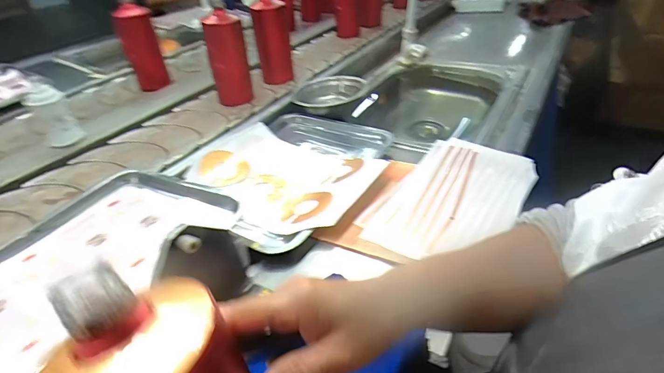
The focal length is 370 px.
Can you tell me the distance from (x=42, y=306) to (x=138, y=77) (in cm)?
71.8

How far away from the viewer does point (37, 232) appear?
0.48m

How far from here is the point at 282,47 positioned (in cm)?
86.2

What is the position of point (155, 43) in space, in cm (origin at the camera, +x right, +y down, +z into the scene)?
(-43.4, -35.2, 89.9)

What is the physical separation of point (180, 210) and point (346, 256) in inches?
9.14

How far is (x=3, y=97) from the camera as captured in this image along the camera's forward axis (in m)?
0.89

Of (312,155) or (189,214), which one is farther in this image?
(312,155)

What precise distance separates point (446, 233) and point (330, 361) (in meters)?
0.31

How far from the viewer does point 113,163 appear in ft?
2.19

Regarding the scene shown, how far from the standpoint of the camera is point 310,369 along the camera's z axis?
20.4cm

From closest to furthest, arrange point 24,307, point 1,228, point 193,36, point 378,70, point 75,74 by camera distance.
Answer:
point 24,307
point 1,228
point 378,70
point 75,74
point 193,36

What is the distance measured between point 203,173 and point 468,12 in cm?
133.8

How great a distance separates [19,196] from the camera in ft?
1.97

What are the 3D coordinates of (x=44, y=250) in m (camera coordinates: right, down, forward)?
(-0.357, 0.080, 0.455)

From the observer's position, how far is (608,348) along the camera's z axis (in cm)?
17.9

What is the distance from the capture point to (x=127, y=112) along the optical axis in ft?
3.02

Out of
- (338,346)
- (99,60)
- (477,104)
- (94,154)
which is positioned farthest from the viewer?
(99,60)

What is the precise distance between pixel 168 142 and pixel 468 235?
0.57 meters

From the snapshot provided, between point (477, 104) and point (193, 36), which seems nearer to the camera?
point (477, 104)

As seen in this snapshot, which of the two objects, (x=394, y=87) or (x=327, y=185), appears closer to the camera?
(x=327, y=185)

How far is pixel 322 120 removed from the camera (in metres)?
0.75

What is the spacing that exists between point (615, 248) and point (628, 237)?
0.036 feet

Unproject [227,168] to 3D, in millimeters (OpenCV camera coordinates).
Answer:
(-186, -32, 653)
